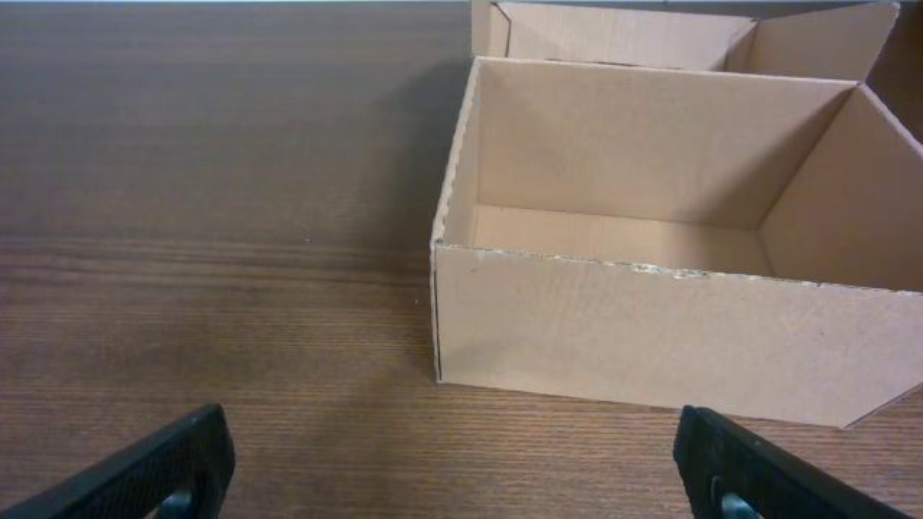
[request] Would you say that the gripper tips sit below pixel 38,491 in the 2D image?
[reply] No.
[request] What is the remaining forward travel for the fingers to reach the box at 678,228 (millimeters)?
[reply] 213 mm from the fingertips.
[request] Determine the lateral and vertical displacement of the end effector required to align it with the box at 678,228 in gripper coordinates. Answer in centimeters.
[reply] Move 14.2 cm right and 3.7 cm down.
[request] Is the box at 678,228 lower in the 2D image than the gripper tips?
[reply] No.
